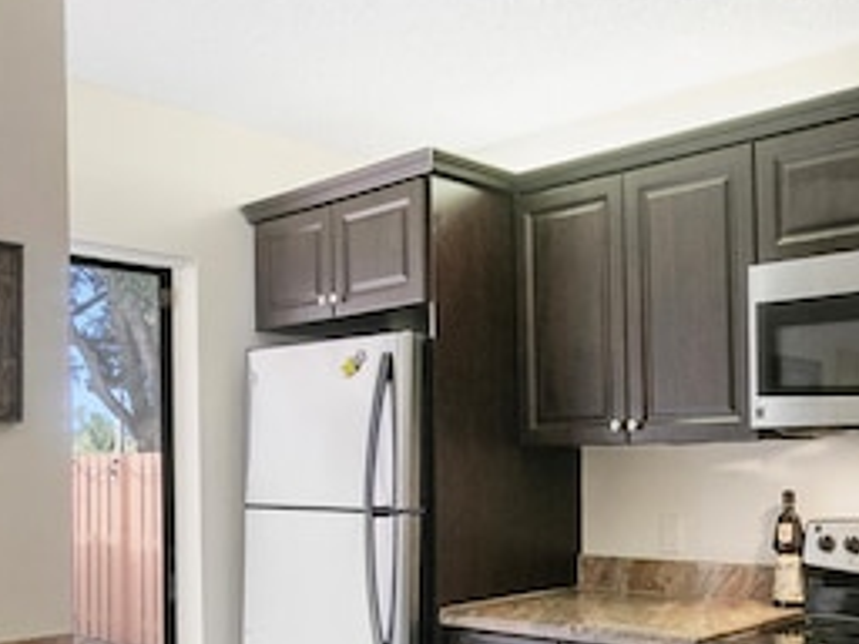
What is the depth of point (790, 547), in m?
2.947
